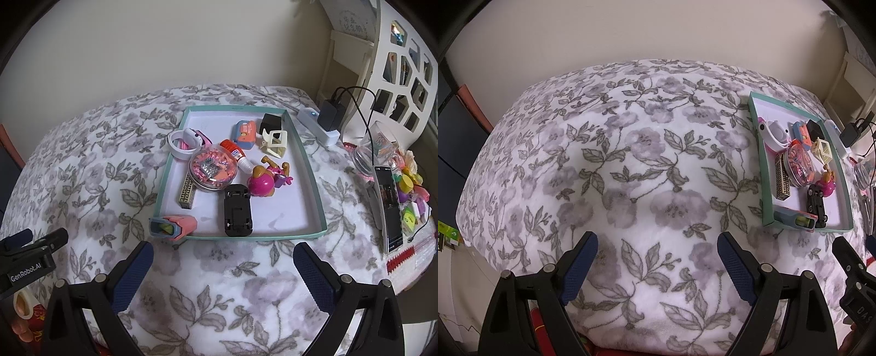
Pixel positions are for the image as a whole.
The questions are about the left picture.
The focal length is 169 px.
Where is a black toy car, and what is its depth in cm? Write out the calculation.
Position in the image: (237, 210)
Opposite edges: (224, 210), (250, 210)
Size in pixels = 250 - 224 = 26 px
Physical size ~ 3.4 cm
Depth = focal length * physical size / size in pixels = 169 * 3.4 / 26 = 22.1 cm
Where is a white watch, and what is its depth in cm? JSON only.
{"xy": [183, 142], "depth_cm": 28.7}
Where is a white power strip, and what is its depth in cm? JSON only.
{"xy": [314, 124], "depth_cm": 32.0}
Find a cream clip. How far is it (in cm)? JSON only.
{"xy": [274, 143], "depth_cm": 27.0}
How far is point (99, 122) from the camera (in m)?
0.415
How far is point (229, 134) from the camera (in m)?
0.327
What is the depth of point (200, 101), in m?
0.411
